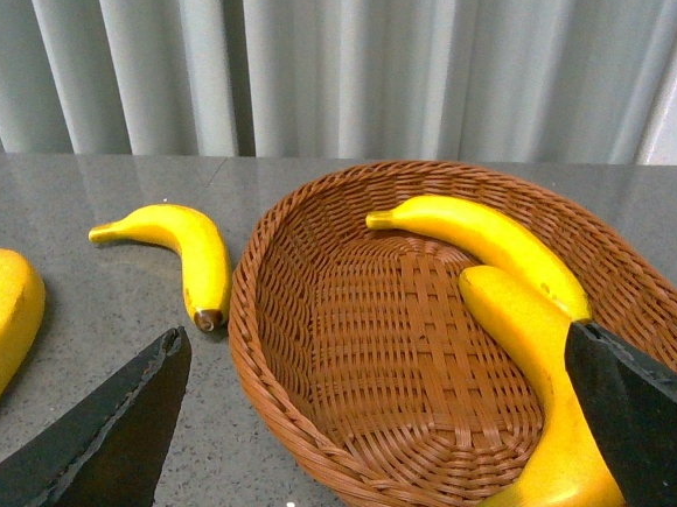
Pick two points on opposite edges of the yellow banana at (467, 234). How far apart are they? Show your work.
Real size ≈ 15.9 cm
Endpoints: (399, 204), (580, 285)
Apparent size = √((580 - 399)² + (285 - 204)²) = 198 px
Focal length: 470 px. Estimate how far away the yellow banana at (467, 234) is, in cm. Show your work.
Distance = focal length × real size / apparent size = 470 × 15.9 / 198 = 37.7 cm
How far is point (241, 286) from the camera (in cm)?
27.8
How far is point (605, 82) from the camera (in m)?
0.591
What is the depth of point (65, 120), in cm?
64.1
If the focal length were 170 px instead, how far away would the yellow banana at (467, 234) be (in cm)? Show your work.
Distance = focal length × real size / apparent size = 170 × 15.9 / 198 = 13.7 cm
